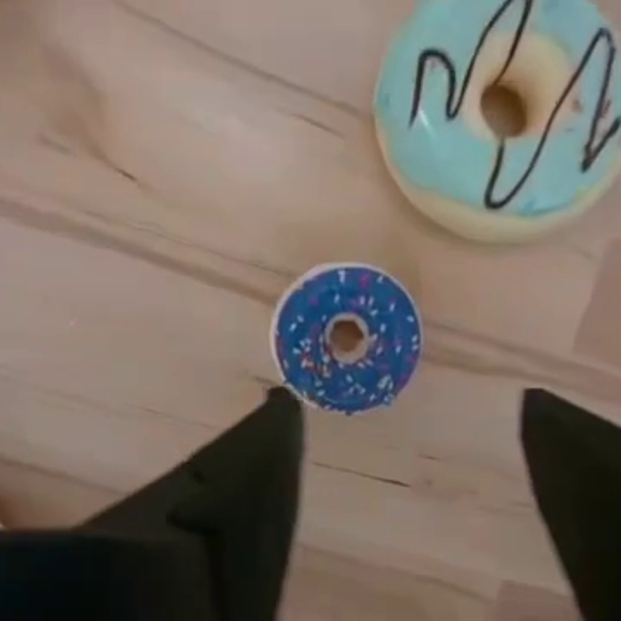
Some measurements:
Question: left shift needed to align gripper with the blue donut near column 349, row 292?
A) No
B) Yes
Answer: B) Yes

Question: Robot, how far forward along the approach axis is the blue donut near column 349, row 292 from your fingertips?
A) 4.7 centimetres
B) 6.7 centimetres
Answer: B) 6.7 centimetres

